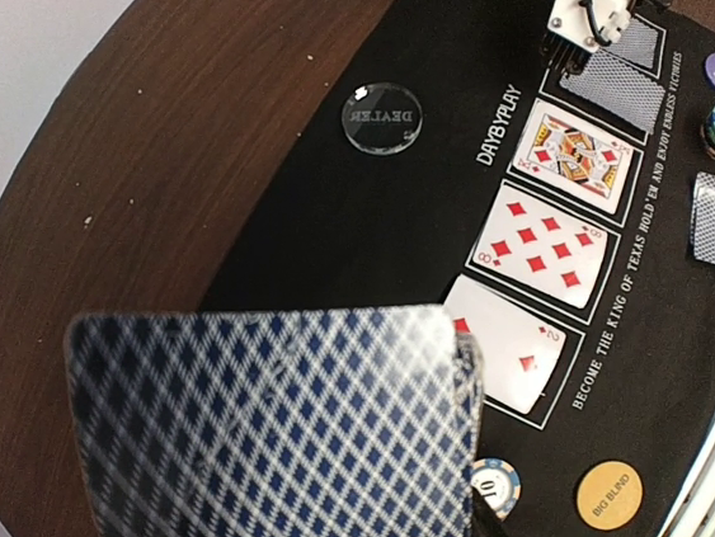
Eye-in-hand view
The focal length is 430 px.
distance camera the point at (139,168)
Round it.
Around 35 cm
Quick one: depth of the point at (62,352)? Round it.
Around 32 cm
What is the Euclidean distance between the point at (10,269) and the point at (507,235)? Round it.
Around 48 cm
What's the range from the camera to the point at (328,184)? Round it.
Around 31 cm
the point at (507,235) further than 40 cm from cam
No
Checking: how far is the point at (189,226) from my camera right now? Round it.
Around 32 cm
the depth at the point at (10,269)? Round it.
Around 36 cm
